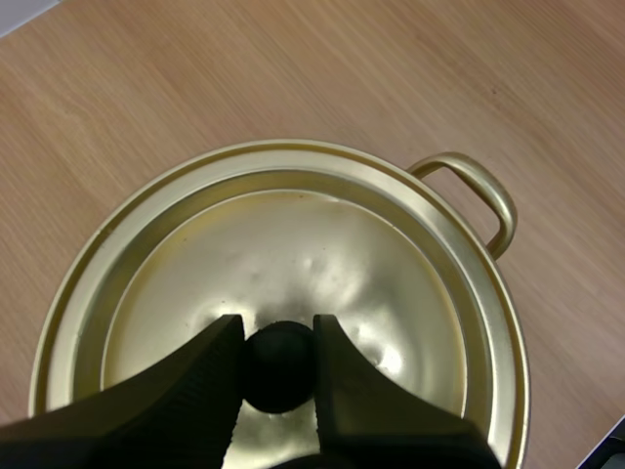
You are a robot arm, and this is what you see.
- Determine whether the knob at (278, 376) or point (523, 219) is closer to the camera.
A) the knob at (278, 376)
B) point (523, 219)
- A)
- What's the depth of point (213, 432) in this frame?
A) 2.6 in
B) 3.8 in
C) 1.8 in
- B)
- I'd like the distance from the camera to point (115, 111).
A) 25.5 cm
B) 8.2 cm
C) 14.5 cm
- A)
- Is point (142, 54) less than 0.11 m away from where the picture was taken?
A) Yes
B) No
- B)
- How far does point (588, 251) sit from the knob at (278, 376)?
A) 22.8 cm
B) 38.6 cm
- A)
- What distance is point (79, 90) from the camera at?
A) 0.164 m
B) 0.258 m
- B)
